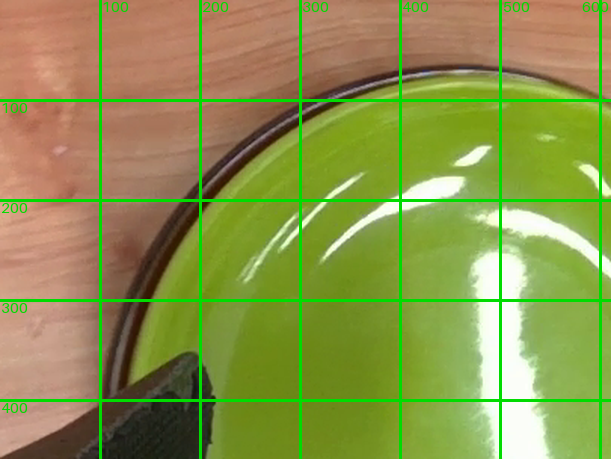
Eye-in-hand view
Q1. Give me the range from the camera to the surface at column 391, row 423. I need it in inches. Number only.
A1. 8.5

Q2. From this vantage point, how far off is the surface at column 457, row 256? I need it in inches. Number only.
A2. 8.6

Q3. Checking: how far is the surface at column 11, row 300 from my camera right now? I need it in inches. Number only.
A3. 8.8

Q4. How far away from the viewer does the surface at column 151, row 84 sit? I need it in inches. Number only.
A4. 9.0

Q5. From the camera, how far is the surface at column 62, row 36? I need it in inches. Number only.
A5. 9.0

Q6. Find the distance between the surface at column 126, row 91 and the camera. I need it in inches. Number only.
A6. 9.0

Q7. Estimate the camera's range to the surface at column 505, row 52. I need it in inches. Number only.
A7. 9.4

